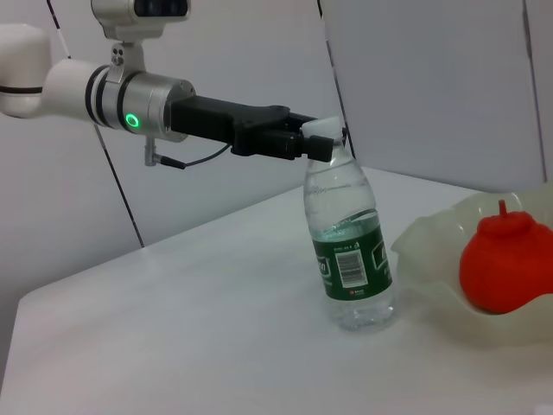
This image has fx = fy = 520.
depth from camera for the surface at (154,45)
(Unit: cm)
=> approximately 78.5 cm
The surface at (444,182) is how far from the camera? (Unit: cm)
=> approximately 74.8 cm
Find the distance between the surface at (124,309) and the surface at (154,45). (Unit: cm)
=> approximately 39.7 cm
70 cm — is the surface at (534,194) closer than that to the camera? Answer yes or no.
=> yes
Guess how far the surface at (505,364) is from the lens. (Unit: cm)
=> approximately 36.1 cm
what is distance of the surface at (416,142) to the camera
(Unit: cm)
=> approximately 77.9 cm
